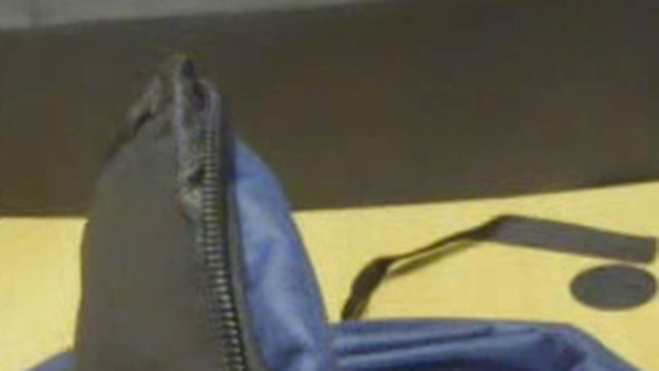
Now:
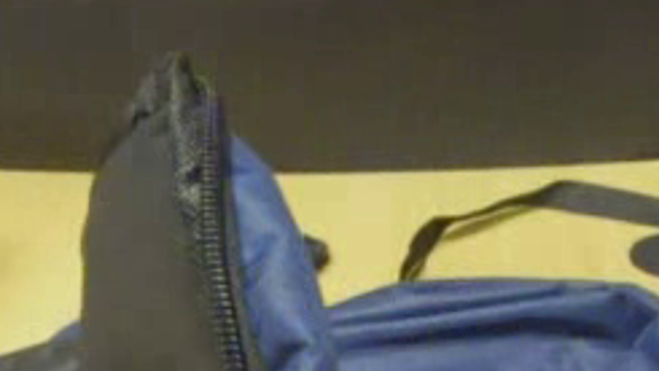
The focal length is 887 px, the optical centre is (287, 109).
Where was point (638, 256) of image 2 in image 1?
[578, 289]
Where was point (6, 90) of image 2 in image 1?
out of view
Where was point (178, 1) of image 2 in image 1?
[122, 50]
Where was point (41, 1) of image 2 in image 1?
out of view
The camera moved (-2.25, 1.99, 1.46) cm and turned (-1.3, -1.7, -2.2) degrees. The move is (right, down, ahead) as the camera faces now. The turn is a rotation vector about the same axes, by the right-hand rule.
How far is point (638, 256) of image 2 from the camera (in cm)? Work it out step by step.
In image 1: (578, 289)
Lens distortion: too large to triangulate
Depth by eye ≈ 50.9 cm
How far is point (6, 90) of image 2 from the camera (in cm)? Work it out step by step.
In image 1: out of view, so can't triangulate
Depth by eye ≈ 71.7 cm
